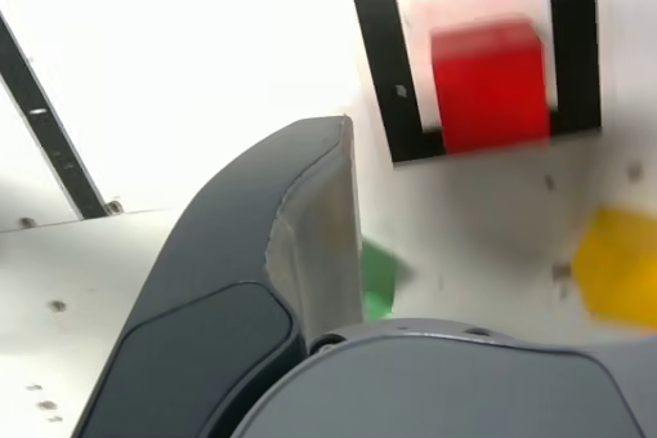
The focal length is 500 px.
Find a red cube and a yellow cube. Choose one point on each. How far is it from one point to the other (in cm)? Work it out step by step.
Red cube: pixel (491, 85), depth: about 18.4 cm
Yellow cube: pixel (630, 263), depth: about 23.8 cm
Offset in the image plane: about 11.2 cm
Depth offset = 23.8 - 18.4 = 5.4 cm
Straight-line distance = sqrt(offset in the image plane^2 + depth offset^2) = sqrt(11.2^2 + 5.4^2) = 12.4 cm
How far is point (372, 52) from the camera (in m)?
0.226
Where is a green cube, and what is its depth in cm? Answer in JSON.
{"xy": [380, 276], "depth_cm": 27.2}
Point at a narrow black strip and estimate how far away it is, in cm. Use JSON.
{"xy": [18, 77], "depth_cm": 25.9}
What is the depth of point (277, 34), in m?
0.229
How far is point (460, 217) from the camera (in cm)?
25.9
